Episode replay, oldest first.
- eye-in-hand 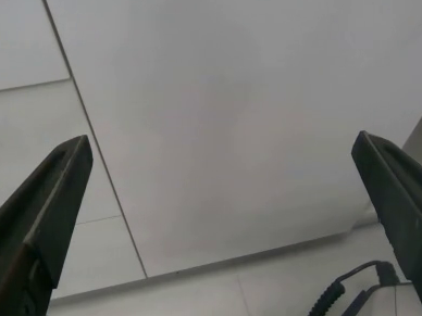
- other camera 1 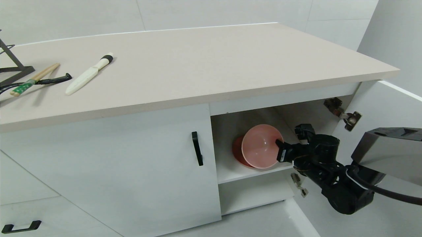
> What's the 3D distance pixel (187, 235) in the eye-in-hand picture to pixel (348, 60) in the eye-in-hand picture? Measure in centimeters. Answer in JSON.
{"answer_cm": 31.6}
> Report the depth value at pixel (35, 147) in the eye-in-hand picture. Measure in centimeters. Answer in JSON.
{"answer_cm": 30.4}
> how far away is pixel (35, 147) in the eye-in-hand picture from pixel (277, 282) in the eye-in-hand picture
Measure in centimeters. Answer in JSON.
{"answer_cm": 56.8}
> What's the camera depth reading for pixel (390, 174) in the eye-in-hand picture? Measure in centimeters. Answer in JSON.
{"answer_cm": 10.9}
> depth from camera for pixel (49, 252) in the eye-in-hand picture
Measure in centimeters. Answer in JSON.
{"answer_cm": 9.0}
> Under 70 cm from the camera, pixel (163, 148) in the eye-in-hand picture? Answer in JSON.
{"answer": true}
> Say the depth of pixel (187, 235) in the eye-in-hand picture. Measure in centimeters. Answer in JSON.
{"answer_cm": 51.0}
